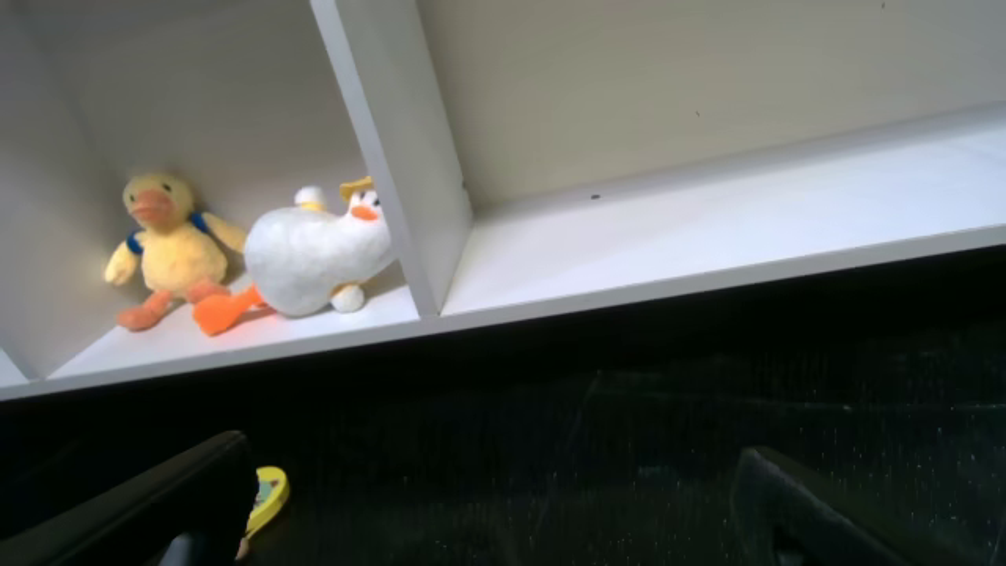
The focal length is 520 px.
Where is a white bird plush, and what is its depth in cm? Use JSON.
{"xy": [316, 252], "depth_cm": 34.0}
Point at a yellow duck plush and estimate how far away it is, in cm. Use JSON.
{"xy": [173, 249], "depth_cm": 43.0}
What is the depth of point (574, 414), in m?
0.34
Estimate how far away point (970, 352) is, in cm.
31.1
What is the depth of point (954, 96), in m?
0.42
